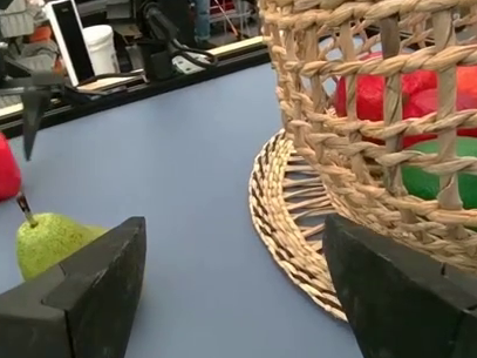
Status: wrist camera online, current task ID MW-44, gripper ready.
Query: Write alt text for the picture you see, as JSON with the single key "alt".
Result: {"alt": "Robot gripper over a table with a pear on the left and a wicker basket holding colourful items on the right"}
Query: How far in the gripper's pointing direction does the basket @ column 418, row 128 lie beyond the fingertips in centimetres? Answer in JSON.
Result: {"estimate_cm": 5.5}
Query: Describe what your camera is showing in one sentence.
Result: A green pear lies on a blue-grey table near the dark gripper fingers, with a woven basket of red and green items standing on a round woven mat to the right.
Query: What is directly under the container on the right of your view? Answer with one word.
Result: Mat
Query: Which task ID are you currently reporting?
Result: Task ID MW-44
